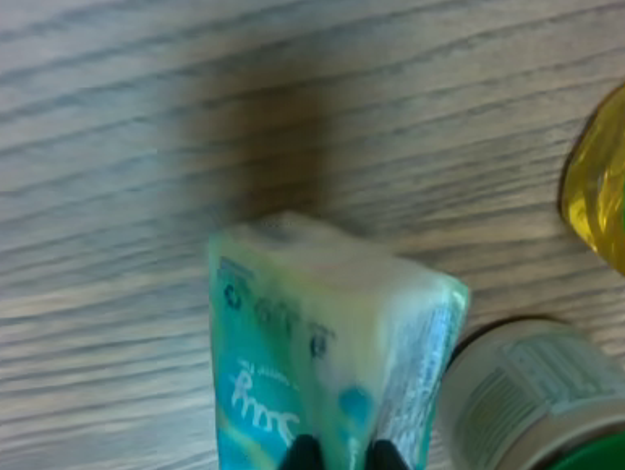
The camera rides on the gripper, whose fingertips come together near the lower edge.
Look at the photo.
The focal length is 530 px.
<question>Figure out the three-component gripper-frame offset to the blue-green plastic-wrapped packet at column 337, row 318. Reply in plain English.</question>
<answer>Roughly 4 millimeters to the left, 28 millimeters up and 4 millimeters forward.</answer>
